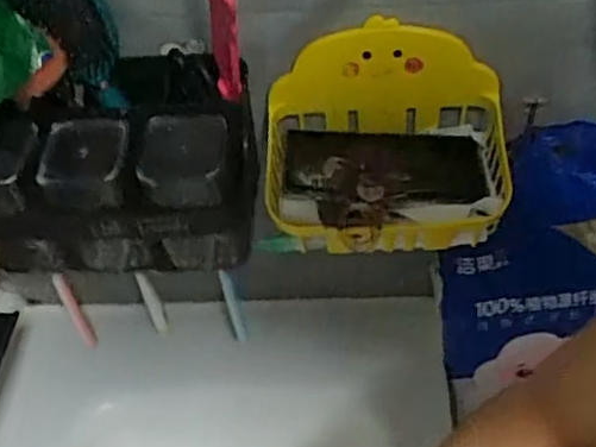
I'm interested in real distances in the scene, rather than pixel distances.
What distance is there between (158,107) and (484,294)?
348 millimetres

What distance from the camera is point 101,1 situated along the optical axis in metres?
0.520

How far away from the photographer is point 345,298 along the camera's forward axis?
2.585ft

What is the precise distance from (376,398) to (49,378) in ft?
1.083

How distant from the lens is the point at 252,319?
30.62 inches

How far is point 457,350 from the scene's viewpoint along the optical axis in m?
0.696

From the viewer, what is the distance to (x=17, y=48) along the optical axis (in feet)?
1.535

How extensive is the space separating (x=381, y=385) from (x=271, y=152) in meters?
0.281

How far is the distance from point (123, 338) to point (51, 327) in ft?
0.260

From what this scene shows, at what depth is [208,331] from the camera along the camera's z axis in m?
0.777

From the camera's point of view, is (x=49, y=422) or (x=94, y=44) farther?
(x=49, y=422)

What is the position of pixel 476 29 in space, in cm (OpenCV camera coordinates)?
(14.1, -15.3, 55.7)

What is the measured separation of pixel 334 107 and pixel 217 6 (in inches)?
6.28

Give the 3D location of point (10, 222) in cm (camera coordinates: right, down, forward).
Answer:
(-21.9, -0.1, 54.3)

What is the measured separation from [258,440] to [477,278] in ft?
0.907

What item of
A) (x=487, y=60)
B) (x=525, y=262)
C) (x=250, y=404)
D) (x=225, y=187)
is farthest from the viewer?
(x=250, y=404)

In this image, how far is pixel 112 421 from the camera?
71.7cm

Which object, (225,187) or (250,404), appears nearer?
(225,187)

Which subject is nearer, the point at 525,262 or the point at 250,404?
the point at 525,262

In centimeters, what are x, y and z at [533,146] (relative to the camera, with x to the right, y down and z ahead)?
(20.4, -6.7, 61.4)

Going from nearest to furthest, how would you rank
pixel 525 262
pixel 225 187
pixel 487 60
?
pixel 225 187, pixel 487 60, pixel 525 262

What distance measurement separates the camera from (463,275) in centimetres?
66.5

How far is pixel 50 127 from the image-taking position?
530mm
